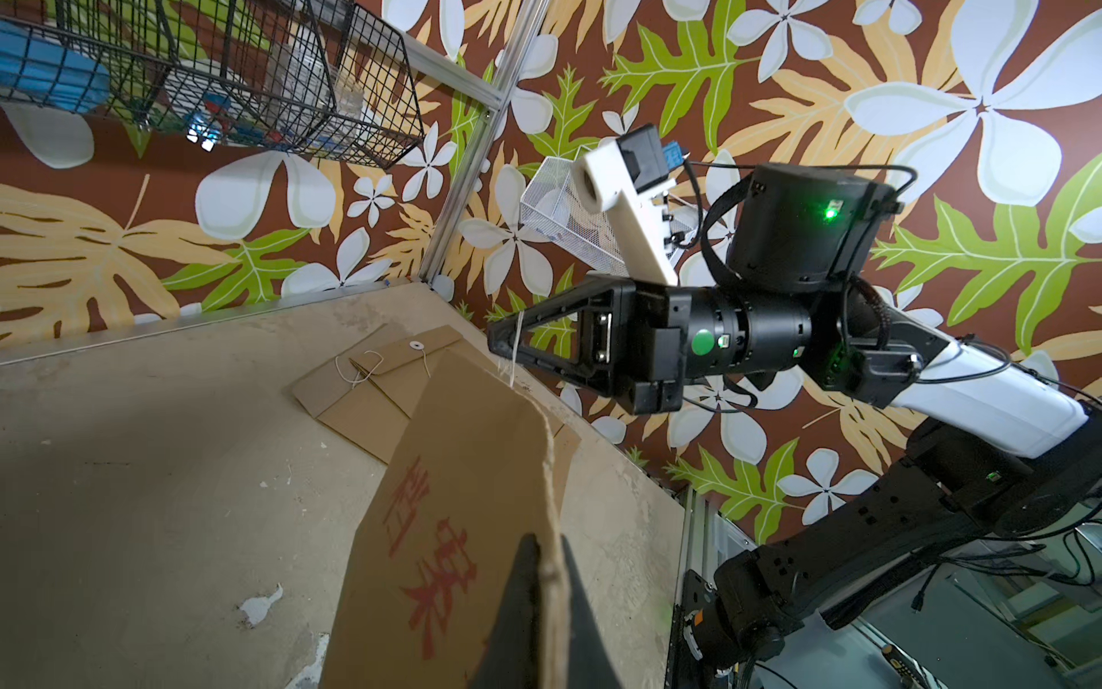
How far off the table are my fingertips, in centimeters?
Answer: 33.6 cm
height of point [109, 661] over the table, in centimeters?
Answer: 0.0 cm
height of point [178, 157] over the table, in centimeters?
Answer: 18.5 cm
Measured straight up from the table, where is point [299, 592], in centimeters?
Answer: 0.0 cm
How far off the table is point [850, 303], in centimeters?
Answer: 42.1 cm
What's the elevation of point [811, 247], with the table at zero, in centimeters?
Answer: 43.1 cm
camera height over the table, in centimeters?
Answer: 41.5 cm
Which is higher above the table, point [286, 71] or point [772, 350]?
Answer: point [772, 350]
